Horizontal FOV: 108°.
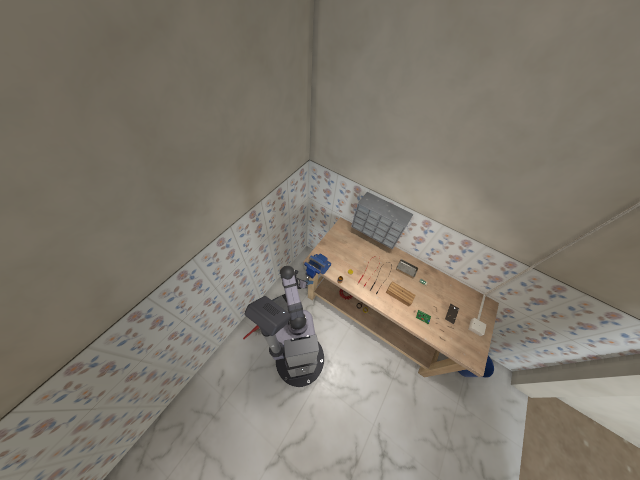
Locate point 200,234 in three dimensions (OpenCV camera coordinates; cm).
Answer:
(-70.2, -3.2, 136.8)

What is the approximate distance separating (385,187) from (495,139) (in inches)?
28.00

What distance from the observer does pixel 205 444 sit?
6.347 ft

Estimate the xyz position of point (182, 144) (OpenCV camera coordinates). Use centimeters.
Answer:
(-59.6, -41.4, 100.9)

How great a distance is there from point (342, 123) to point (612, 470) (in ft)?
12.060

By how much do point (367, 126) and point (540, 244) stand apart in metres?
1.276

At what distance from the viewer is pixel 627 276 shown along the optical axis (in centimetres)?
125.2

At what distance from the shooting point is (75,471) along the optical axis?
1469mm

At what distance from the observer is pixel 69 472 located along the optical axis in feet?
4.682

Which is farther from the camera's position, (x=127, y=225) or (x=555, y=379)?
(x=555, y=379)

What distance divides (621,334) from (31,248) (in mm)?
2999

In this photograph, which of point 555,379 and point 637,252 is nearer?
point 637,252

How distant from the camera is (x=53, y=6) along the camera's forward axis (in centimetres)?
56.8

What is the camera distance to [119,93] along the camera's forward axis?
75.1 cm

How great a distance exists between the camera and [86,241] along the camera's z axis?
883mm

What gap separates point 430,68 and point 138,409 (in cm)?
285.9

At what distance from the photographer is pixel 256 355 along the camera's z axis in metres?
2.334

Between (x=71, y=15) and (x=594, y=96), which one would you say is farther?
(x=594, y=96)

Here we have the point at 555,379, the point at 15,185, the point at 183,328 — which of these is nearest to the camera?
the point at 15,185

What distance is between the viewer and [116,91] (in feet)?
2.436

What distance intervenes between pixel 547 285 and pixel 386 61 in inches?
67.80

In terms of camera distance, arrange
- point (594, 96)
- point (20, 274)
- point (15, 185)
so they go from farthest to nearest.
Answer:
point (594, 96), point (20, 274), point (15, 185)

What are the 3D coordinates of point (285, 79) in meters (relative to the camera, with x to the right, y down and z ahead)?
(-0.196, -0.913, 1.324)
